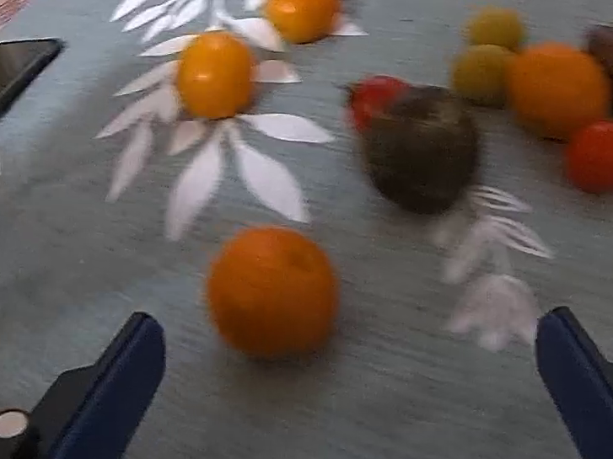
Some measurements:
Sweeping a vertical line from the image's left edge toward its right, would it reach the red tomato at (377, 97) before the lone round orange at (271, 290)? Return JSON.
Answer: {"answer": "no"}
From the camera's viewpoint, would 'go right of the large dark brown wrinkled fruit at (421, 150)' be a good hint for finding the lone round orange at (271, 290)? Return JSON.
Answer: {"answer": "no"}
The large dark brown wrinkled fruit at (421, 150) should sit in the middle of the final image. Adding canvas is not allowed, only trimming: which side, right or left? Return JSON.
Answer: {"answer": "left"}
